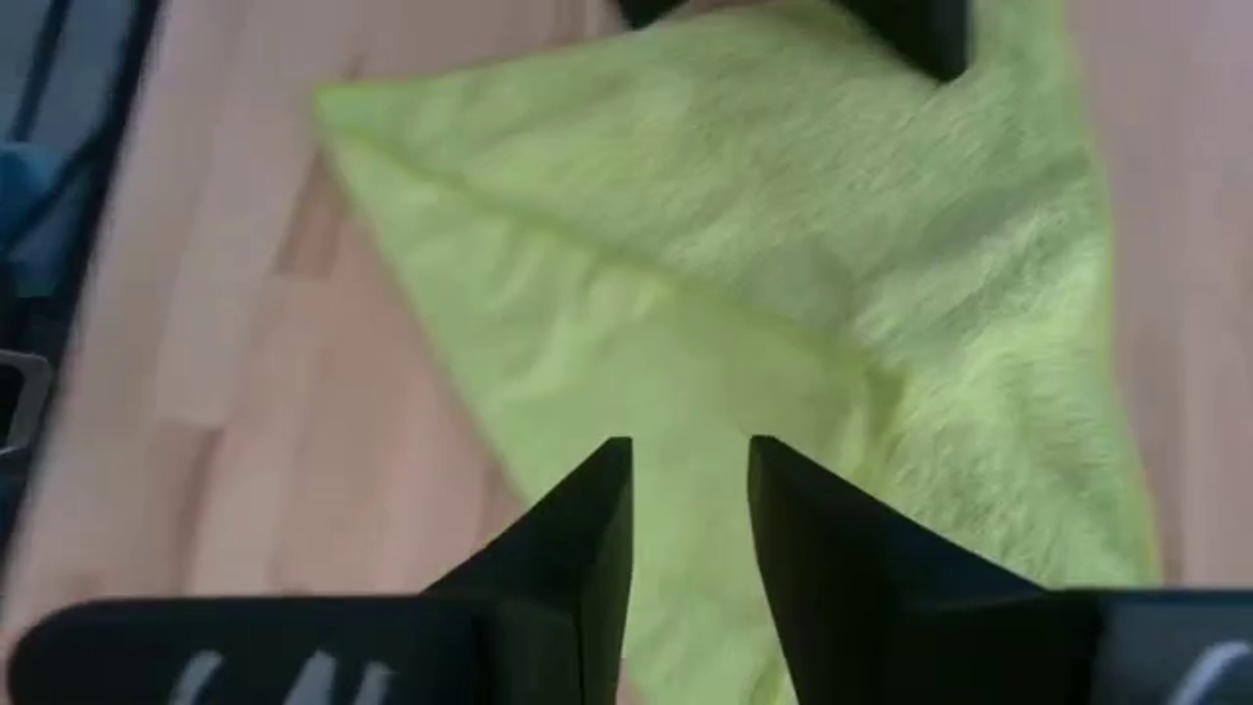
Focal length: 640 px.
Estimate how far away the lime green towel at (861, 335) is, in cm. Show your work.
Actual size ≈ 22.0 cm
Endpoints: (476, 411), (1108, 288)
Size in the image = sqrt((1108 - 476)^2 + (411 - 288)^2) = 644 px
Depth = focal length * actual size / size in the image = 640 * 22.0 / 644 = 21.9 cm
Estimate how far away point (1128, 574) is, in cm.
18.8
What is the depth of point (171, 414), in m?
0.273
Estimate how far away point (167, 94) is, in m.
0.303
